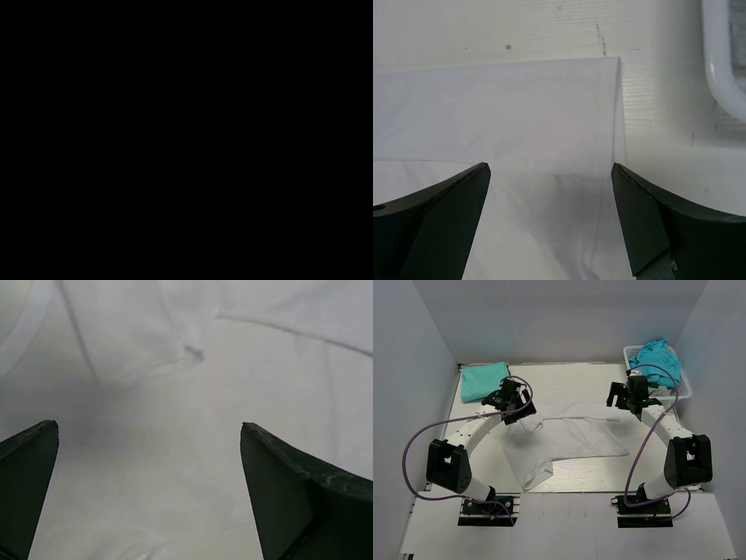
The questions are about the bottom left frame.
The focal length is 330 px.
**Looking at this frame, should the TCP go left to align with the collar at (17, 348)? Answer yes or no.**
yes

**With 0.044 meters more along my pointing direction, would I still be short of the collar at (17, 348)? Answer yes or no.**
yes

